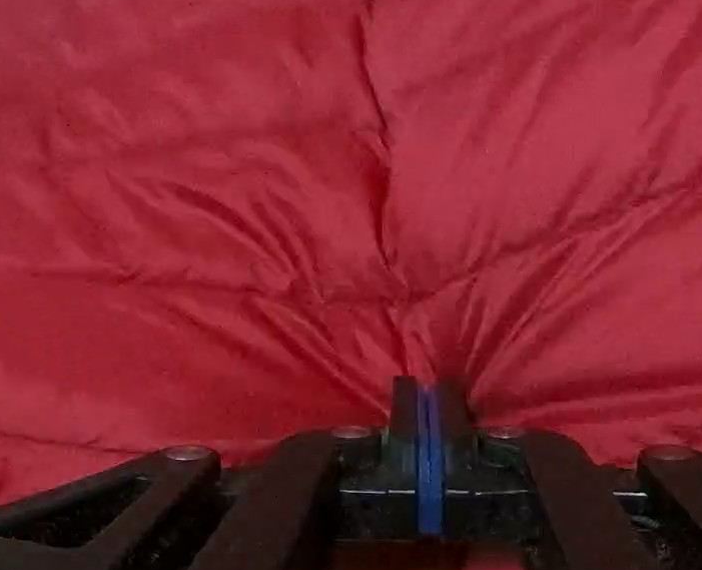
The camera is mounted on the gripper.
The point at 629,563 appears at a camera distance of 6.6 centimeters.
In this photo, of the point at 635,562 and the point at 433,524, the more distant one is the point at 433,524.
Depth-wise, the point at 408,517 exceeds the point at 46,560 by 3.2 centimeters.
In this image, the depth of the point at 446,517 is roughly 9.8 centimeters.
